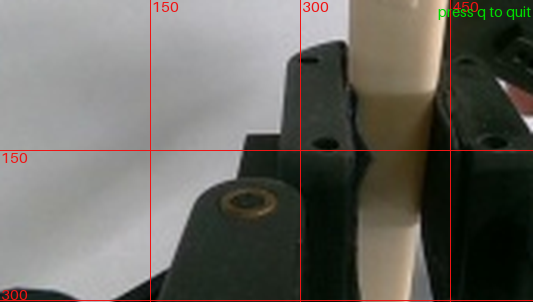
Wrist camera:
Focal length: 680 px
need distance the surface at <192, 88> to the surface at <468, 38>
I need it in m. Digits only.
0.124
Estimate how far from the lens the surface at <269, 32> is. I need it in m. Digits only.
0.284
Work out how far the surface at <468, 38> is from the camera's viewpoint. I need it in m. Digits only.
0.144
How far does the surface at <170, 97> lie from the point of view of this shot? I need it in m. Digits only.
0.238
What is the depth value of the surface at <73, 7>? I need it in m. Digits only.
0.216
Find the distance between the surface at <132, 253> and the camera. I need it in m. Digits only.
0.216
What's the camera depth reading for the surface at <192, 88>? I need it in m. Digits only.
0.246
